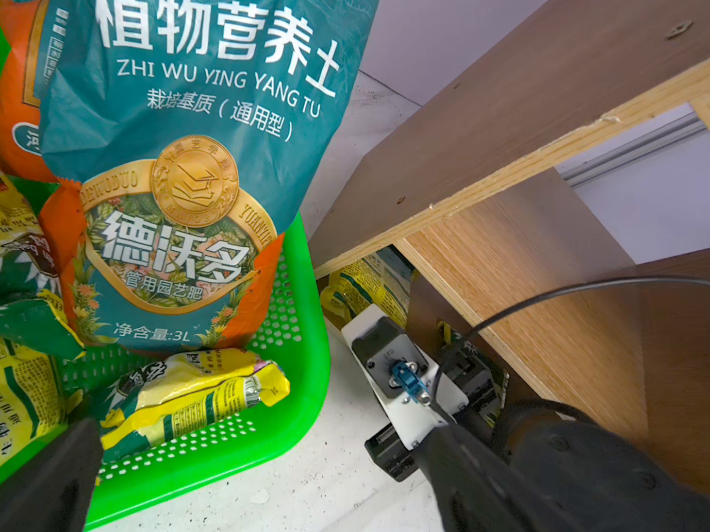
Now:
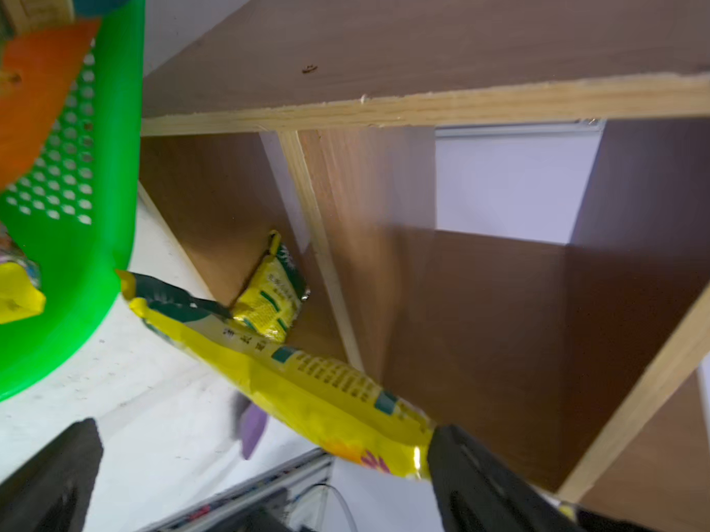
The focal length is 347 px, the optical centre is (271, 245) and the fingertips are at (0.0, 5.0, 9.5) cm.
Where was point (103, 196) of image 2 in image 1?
[304, 319]
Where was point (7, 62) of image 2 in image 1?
[256, 265]
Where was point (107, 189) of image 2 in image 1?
[305, 314]
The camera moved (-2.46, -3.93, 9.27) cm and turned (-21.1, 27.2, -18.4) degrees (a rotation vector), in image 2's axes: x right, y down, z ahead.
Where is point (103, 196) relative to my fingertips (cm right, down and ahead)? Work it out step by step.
In image 1: (304, 319)
Lens distortion: small, but non-square pixels can throw off triangulation
Depth by eye ~ 18.2 cm
Right of the camera ~ -8.8 cm
Down from the camera ~ -2.4 cm
From the fingertips = (right, down, depth) - fingertips = (-8.8, -2.4, 18.2) - (0.0, 5.0, 9.5) = (-8.8, -7.4, 8.7) cm
Between the fingers? no
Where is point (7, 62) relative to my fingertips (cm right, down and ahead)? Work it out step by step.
In image 1: (256, 265)
Lens distortion: small
With the camera's turn undone = (256, 265) rotated by (21.1, -27.2, 18.4) degrees = (85, 88)
Shift in x = 85 - 7 = 78 px
Pixels from centre = 85 - 271 = -186 px
Depth = (focal length * move right - pixels from centre * move ahead) / shift = (347 * (-2.46) - (-186) * 9.27) / 78 = (-853.62 - (-1724.22)) / 78 = 870.6 / 78 = 11.2 cm
Right of the camera ~ -8.6 cm
Down from the camera ~ -5.5 cm
From the fingertips = (right, down, depth) - fingertips = (-8.6, -5.5, 11.2) - (0.0, 5.0, 9.5) = (-8.6, -10.5, 1.7) cm
Between the fingers? no
